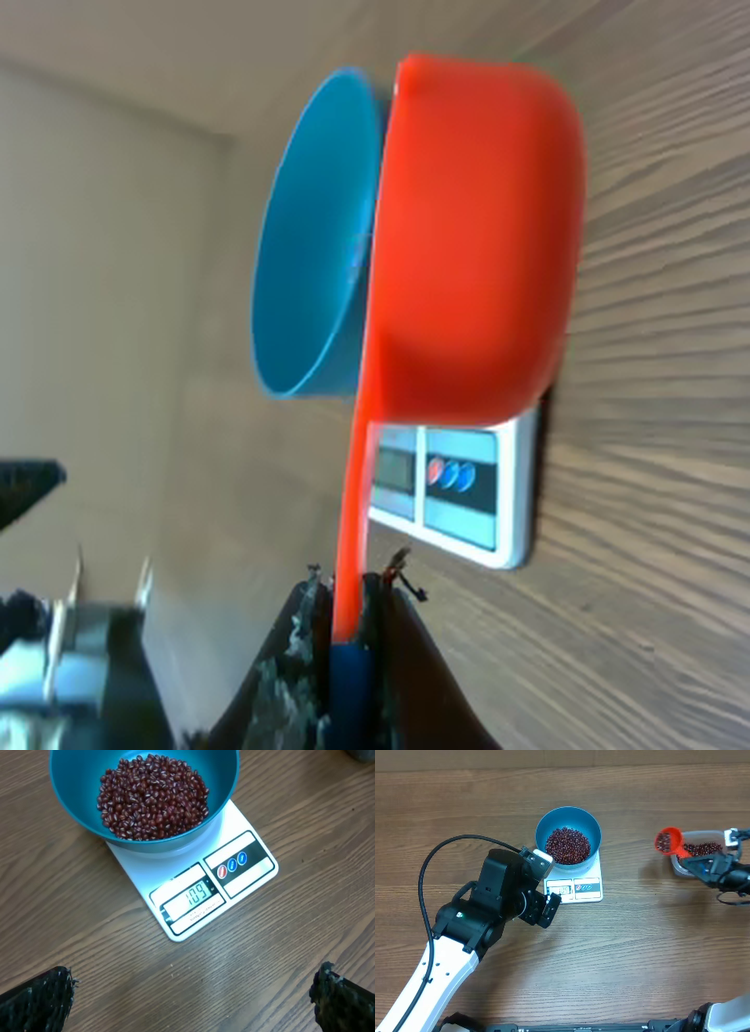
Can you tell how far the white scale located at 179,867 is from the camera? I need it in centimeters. 28.6 centimeters.
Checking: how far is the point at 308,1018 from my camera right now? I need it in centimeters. 26.8 centimeters.
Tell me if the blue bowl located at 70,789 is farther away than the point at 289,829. No.
